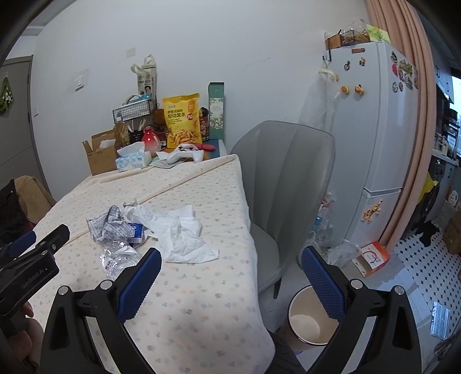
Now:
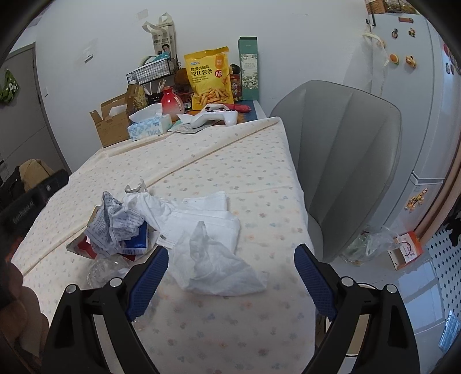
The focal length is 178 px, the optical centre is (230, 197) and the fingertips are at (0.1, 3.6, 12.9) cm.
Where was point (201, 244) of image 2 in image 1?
[177, 229]
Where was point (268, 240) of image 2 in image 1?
[220, 233]
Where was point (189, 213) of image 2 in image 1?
[168, 218]
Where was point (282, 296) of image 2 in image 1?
[228, 262]
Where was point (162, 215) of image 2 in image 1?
[152, 220]
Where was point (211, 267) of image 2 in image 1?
[183, 243]
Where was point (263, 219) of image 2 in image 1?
[217, 222]
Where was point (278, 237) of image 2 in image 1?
[226, 231]
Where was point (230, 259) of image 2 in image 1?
[195, 238]
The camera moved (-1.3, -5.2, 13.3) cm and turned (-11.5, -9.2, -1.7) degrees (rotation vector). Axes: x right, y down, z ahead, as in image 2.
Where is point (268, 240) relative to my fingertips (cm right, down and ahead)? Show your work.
Same point in image 1: (220, 233)
Lens distortion: small
Without the rotation = (220, 233) rotated by (11.5, 9.2, 1.7) degrees = (248, 197)
Parallax in y = 197 - 240 = -43 px
Pixels from centre = 197 - 197 = 0 px
Depth = (focal length * move down - pixels from centre * move ahead) / parallax = (178 * (-5.2) - 0 * 13.3) / (-43) = (-925.6 - 0) / (-43) = -925.6 / (-43) = 21.5 cm
Right of the camera: about 4.8 cm
Down from the camera: about 5.5 cm
From the fingertips = (right, down, depth) - fingertips = (4.8, 5.5, 21.5) - (0.1, 3.6, 12.9) = (4.7, 1.9, 8.6) cm
Between the fingers? no
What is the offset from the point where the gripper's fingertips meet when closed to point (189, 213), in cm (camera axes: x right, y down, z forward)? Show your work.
Same point in image 1: (168, 218)
Lens distortion: small
Without the rotation = (168, 218) rotated by (11.5, 9.2, 1.7) degrees = (199, 181)
Parallax in y = 181 - 213 = -32 px
Pixels from centre = 181 - 197 = -16 px
Depth = (focal length * move down - pixels from centre * move ahead) / parallax = (178 * (-5.2) - (-16) * 13.3) / (-32) = (-925.6 - (-212.8)) / (-32) = -712.8 / (-32) = 22.3 cm
Right of the camera: about -5.3 cm
Down from the camera: about 2.0 cm
From the fingertips = (right, down, depth) - fingertips = (-5.3, 2.0, 22.3) - (0.1, 3.6, 12.9) = (-5.4, -1.6, 9.4) cm
Between the fingers? no
